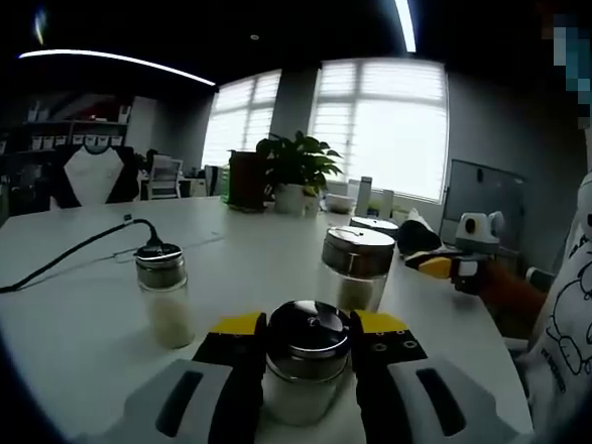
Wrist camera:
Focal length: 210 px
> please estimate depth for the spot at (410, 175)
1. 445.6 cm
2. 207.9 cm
2
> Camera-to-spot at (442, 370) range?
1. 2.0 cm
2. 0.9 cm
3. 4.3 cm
3
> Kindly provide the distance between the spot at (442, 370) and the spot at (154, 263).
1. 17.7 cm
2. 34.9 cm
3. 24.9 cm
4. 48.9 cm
1
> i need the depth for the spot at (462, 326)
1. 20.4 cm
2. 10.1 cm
1
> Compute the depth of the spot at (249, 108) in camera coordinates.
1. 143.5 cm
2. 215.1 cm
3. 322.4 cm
3
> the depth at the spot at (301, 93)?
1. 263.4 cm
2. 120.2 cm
1
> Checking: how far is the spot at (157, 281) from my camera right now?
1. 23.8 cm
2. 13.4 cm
2
